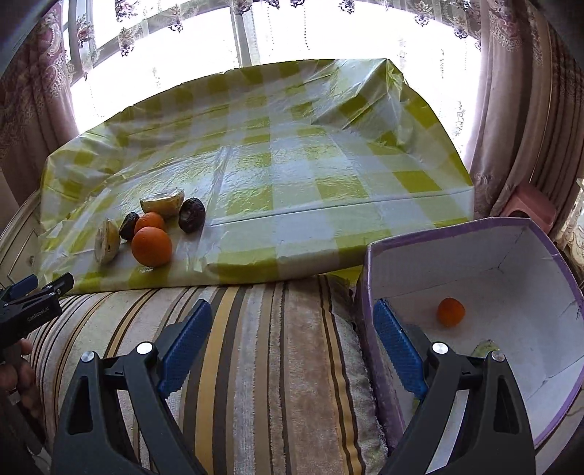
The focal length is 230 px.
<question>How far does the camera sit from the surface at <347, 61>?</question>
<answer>441 mm</answer>
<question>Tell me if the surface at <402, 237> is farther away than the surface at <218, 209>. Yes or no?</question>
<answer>No</answer>
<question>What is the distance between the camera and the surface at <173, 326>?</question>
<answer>80 mm</answer>
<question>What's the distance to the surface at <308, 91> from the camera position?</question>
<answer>496 mm</answer>
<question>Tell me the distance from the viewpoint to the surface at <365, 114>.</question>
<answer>368 mm</answer>
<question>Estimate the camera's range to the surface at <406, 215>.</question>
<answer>224 mm</answer>
